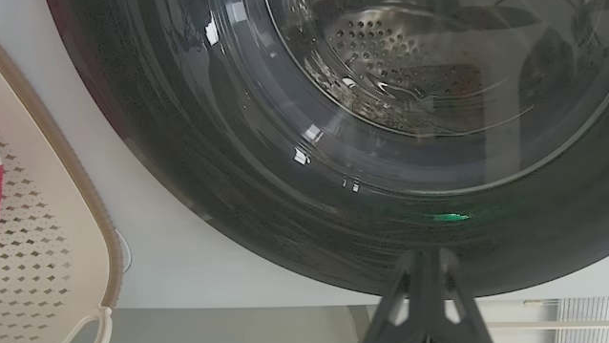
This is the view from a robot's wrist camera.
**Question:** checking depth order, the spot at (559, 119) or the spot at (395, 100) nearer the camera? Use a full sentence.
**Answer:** Of the spot at (395, 100) and the spot at (559, 119), the one nearer the lens is the spot at (559, 119).

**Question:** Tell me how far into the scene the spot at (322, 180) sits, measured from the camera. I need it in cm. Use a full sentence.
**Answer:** Seen from the camera, the spot at (322, 180) lies at a depth of 44.4 cm.

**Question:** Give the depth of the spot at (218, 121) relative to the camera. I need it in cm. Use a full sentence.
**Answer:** Looking through the camera, the spot at (218, 121) is about 42.8 cm away.

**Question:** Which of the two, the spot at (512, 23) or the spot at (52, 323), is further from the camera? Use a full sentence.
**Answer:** Comparing how far the spot at (512, 23) and the spot at (52, 323) are from the camera, the farther is the spot at (52, 323).

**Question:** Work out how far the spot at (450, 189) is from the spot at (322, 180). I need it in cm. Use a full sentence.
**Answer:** Between the spot at (450, 189) and the spot at (322, 180), the distance is 12.0 cm.

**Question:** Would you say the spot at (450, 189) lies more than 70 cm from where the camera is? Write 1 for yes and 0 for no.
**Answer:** 0

